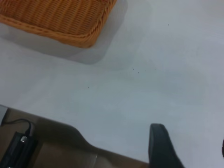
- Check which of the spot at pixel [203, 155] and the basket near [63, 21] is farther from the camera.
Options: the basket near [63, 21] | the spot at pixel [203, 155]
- the basket near [63, 21]
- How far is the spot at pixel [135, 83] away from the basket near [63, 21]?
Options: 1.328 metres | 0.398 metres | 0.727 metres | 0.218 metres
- 0.218 metres
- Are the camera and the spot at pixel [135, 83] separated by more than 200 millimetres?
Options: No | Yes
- Yes
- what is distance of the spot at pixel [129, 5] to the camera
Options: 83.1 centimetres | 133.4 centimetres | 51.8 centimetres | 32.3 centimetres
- 51.8 centimetres
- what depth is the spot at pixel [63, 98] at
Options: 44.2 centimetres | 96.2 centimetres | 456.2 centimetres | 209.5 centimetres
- 44.2 centimetres
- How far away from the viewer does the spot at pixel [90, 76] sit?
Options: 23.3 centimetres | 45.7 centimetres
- 45.7 centimetres
